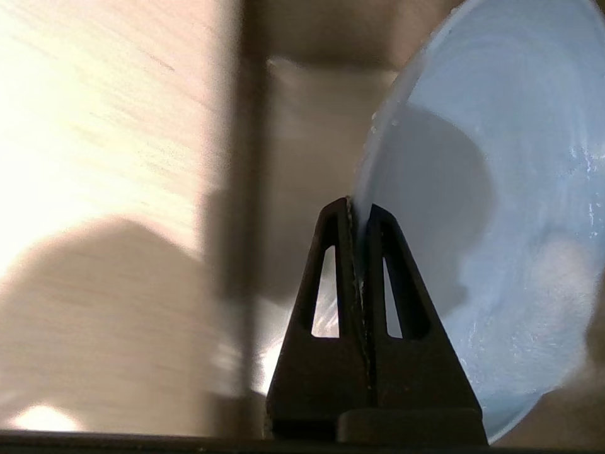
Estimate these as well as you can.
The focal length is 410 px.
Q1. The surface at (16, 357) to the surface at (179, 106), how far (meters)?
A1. Best guess: 0.131 m.

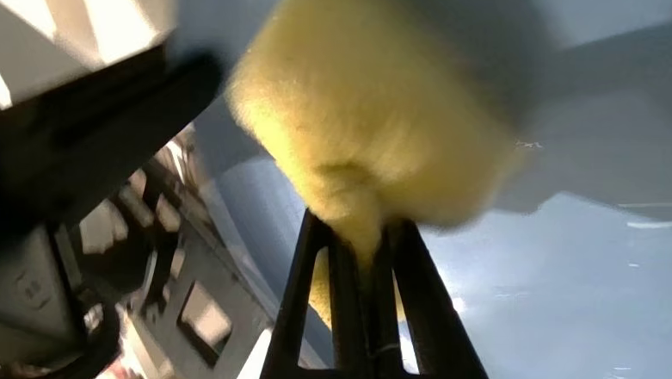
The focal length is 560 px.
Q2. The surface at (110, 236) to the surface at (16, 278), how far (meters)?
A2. Best guess: 0.265 m.

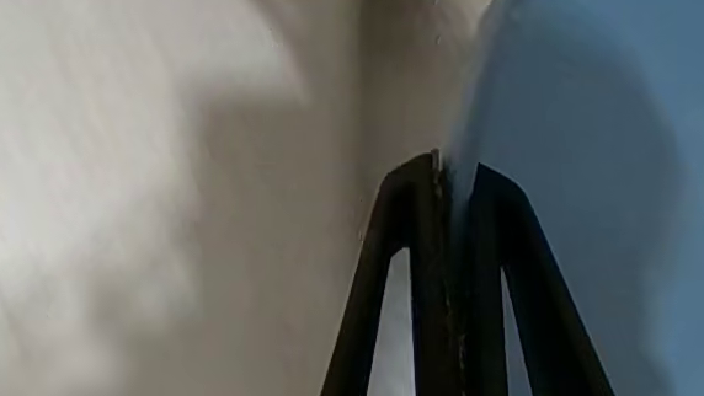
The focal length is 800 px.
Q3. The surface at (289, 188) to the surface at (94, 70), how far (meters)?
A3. Best guess: 0.083 m.

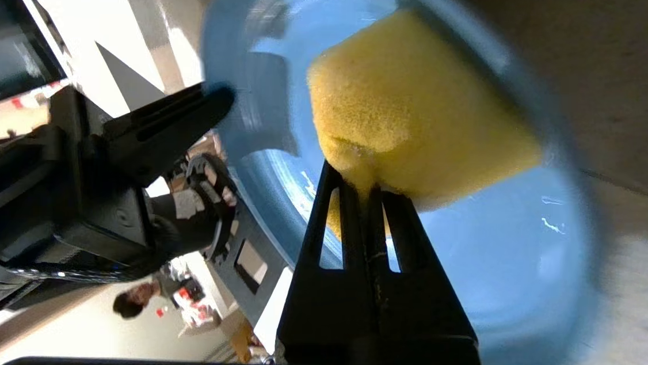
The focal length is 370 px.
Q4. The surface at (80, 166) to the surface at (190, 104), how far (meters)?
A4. Best guess: 0.061 m.

